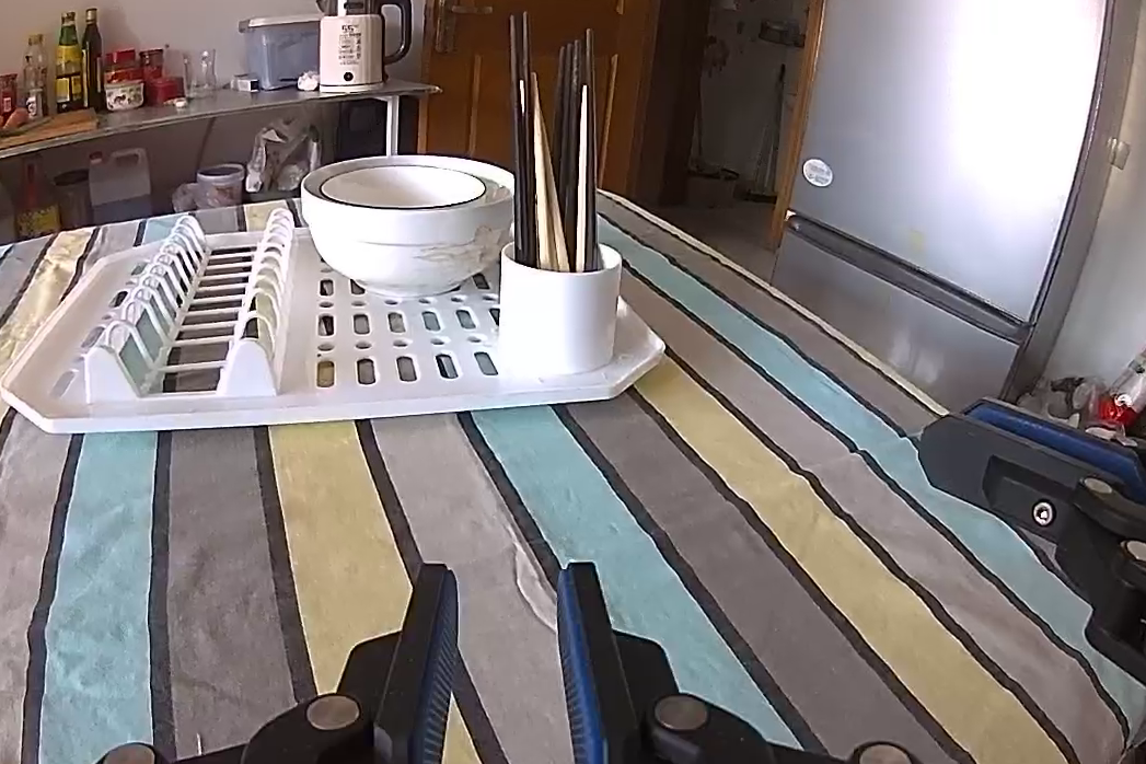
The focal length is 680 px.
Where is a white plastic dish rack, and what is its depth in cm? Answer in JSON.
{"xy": [183, 332], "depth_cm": 40.1}
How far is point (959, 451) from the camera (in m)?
0.135
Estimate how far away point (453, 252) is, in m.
0.420
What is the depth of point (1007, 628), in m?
0.241
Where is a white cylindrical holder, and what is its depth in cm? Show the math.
Pixel: (560, 317)
Edge pixels: (500, 310), (617, 312)
Span in the image = sqrt((617 - 500)^2 + (312 - 310)^2) = 117 px
True span: about 6.5 cm
Depth = focal length * true span / span in the image = 680 * 6.5 / 117 = 37.8 cm
